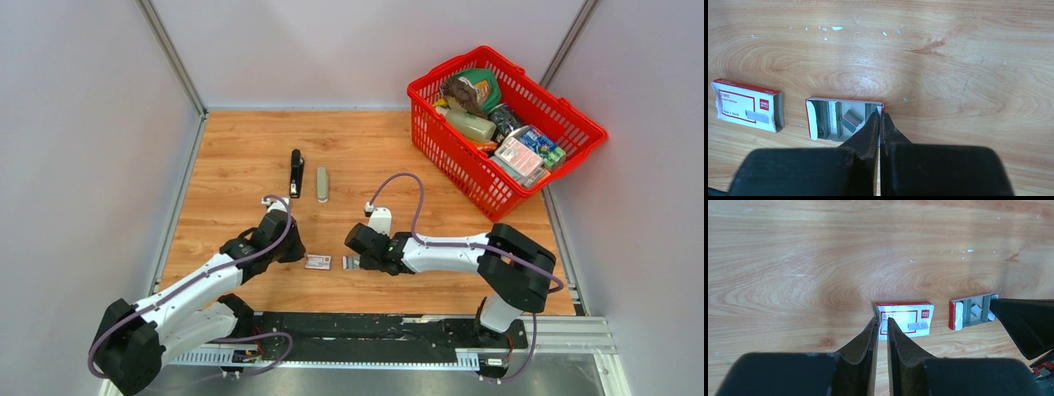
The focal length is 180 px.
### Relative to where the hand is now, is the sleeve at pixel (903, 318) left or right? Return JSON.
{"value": "right"}

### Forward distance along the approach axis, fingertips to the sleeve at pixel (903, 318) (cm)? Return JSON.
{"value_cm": 2.5}

